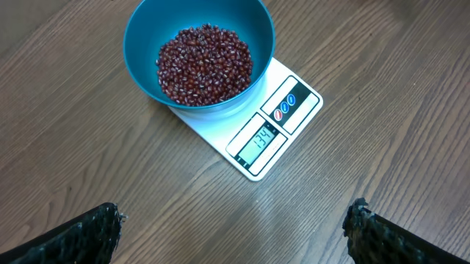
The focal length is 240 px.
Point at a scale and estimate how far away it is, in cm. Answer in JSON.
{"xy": [252, 130], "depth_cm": 31.6}
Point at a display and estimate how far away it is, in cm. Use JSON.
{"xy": [258, 143], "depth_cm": 31.4}
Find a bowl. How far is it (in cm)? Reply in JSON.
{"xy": [160, 17], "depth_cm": 29.9}
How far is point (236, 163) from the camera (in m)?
0.308
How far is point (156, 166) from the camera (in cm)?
32.8
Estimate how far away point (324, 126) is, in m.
0.335
